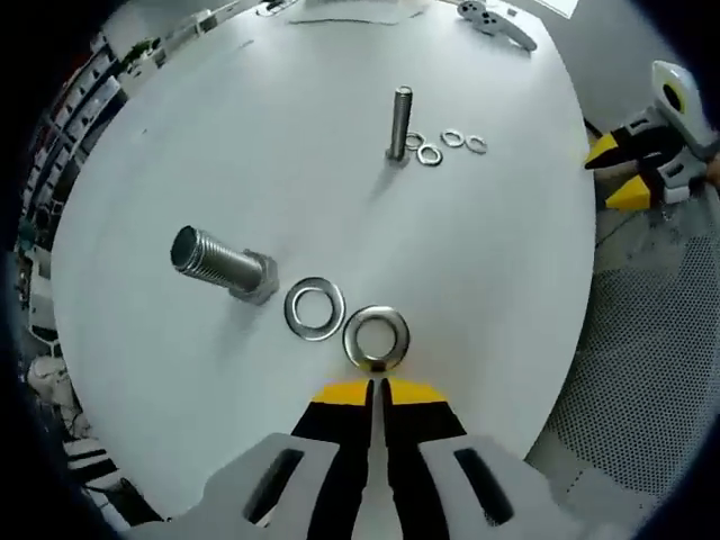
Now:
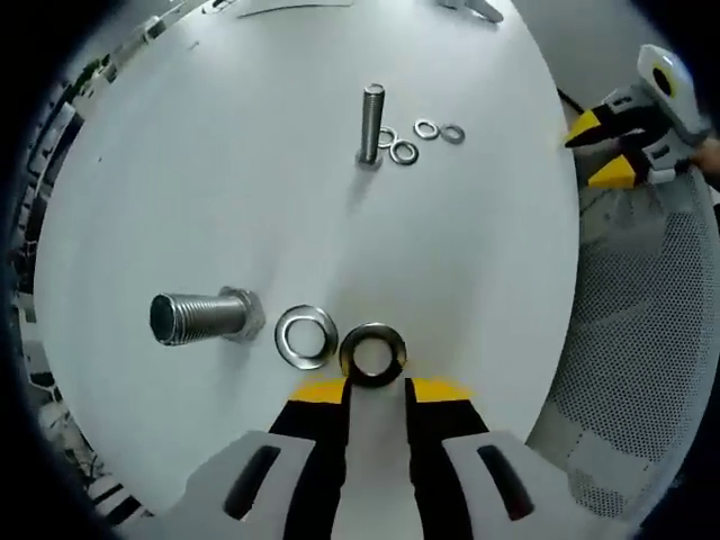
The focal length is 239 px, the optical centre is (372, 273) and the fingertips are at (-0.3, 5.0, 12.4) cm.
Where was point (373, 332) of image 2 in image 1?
[381, 316]
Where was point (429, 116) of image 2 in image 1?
[456, 127]
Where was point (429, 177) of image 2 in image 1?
[452, 180]
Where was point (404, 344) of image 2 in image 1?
[408, 333]
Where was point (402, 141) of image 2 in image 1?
[429, 145]
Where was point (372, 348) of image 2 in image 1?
[377, 331]
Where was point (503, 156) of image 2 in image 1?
[523, 170]
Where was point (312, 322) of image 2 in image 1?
[322, 295]
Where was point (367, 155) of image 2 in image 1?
[395, 152]
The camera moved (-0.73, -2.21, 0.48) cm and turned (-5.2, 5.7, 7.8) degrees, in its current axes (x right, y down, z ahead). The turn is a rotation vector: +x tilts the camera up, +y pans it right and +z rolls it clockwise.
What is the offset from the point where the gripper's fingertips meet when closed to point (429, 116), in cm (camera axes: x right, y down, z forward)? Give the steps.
Match in image 1: (456, 127)
Lens distortion: too large to triangulate
Estimated depth ~ 15.1 cm
Right of the camera ~ 4.4 cm
Down from the camera ~ -12.2 cm
From the fingertips = (right, down, depth) - fingertips = (4.4, -12.2, 15.1) - (-0.3, 5.0, 12.4) = (4.7, -17.2, 2.7) cm
If I closed now, would that point be between the fingertips? no
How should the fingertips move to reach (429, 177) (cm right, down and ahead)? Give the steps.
Match in image 1: (452, 180)
Lens distortion: too large to triangulate
Estimated depth ~ 14.4 cm
Right of the camera ~ 3.7 cm
Down from the camera ~ -6.3 cm
From the fingertips = (right, down, depth) - fingertips = (3.7, -6.3, 14.4) - (-0.3, 5.0, 12.4) = (4.0, -11.3, 2.0) cm
If I closed now, would that point be between the fingertips? no
